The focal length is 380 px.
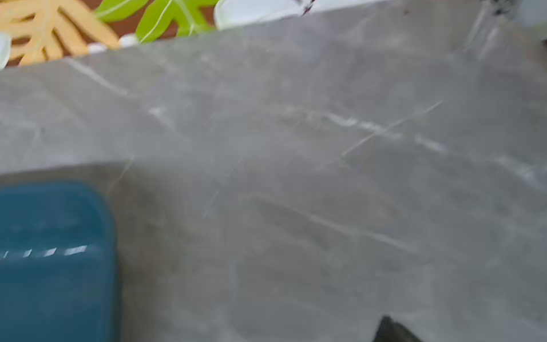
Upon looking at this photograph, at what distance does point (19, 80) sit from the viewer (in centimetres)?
42.1

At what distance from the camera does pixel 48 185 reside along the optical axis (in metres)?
0.256

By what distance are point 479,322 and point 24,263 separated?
1.087ft

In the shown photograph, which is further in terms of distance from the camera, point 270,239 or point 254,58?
point 254,58

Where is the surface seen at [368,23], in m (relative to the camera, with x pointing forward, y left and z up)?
(0.472, -0.103, 0.159)

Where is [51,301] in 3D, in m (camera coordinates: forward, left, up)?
(0.277, 0.171, -0.096)

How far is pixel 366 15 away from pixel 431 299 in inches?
11.94

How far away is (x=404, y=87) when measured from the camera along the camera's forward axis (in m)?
0.417

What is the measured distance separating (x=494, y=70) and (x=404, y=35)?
0.086m

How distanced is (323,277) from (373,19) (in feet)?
0.976

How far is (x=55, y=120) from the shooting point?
38.5 cm

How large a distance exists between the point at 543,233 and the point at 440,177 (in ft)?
0.226

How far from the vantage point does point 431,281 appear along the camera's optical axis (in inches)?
12.34

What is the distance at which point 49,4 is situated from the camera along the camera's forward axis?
0.413 metres

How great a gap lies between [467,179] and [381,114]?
3.31 inches

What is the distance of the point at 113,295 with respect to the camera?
220mm

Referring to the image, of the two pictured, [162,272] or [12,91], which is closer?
[162,272]

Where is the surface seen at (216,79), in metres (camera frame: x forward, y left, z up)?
(0.422, 0.064, 0.096)

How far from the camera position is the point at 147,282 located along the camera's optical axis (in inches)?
11.70

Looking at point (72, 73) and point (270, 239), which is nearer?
point (270, 239)

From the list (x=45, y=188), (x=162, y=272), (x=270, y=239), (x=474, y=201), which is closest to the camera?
(x=45, y=188)

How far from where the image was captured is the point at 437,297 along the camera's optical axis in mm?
308

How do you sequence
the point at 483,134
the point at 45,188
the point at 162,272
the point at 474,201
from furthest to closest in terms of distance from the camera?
the point at 483,134
the point at 474,201
the point at 162,272
the point at 45,188
